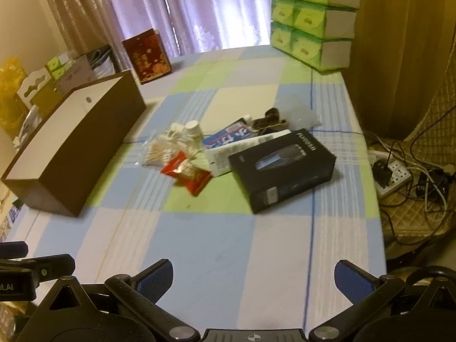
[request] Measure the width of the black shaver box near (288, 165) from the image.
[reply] 9cm
